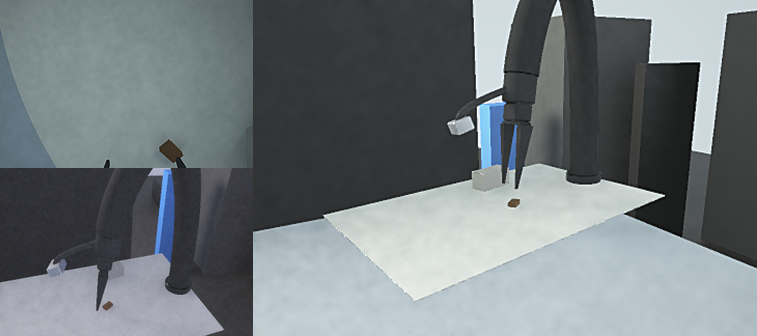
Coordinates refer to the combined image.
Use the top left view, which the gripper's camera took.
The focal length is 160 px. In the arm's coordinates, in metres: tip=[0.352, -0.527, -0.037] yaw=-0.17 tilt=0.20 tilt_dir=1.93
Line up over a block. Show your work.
Block: pixel (170, 150)
Spot straight below the gripper: (143, 132)
Gap right in the picture ≈ 0.035 m
Gap up in the picture ≈ -0.021 m
Picture right, in the arm's axes = (cos(yaw), sin(yaw)) = (cos(-0.17), sin(-0.17)) = (0.986, -0.169)
Picture up, in the arm's axes = (-sin(yaw), cos(yaw)) = (0.169, 0.986)
Move = gap right · picture right + gap up · picture up = 0.035 · (0.986, -0.169) + (-0.021) · (0.169, 0.986) = (0.031, -0.027) m
Target = tip + move = (0.352, -0.527) + (0.031, -0.027) = (0.383, -0.554) m
Length of the move = √(0.031² + (-0.027)²) = 0.041 m
Lined up before the move (within 0.02 m)? 0.041 ≥ 0.02, so no
